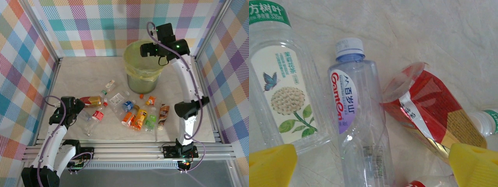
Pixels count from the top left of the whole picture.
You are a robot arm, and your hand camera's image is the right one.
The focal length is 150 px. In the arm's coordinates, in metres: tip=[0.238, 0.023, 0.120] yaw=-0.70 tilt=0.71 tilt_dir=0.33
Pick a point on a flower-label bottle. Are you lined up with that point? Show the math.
Flower-label bottle: pixel (284, 89)
Going straight down, the gripper lands at: (346, 138)
Offset right in the picture: about -0.055 m
Offset up in the picture: about 0.042 m
Picture right, in the arm's axes = (cos(yaw), sin(yaw)) = (cos(-0.70), sin(-0.70)) = (0.765, -0.644)
Picture up, in the arm's axes = (-sin(yaw), cos(yaw)) = (0.644, 0.765)
Move = offset right * picture right + offset up * picture up = -0.055 * (0.765, -0.644) + 0.042 * (0.644, 0.765) = (-0.015, 0.068) m
Target = tip + move = (0.238, 0.023) + (-0.015, 0.068) = (0.223, 0.091) m
Length of the move = sqrt((-0.015)^2 + 0.068^2) = 0.070 m
Lined up (within 0.02 m)? 0.070 >= 0.02, so no
